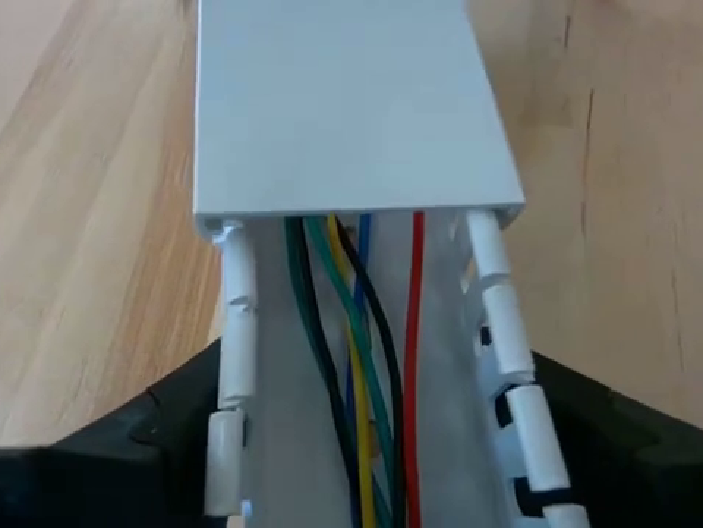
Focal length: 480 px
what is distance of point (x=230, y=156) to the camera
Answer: 9.6 centimeters
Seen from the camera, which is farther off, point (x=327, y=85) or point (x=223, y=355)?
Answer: point (x=327, y=85)
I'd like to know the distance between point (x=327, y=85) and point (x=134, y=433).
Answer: 8.0 centimeters
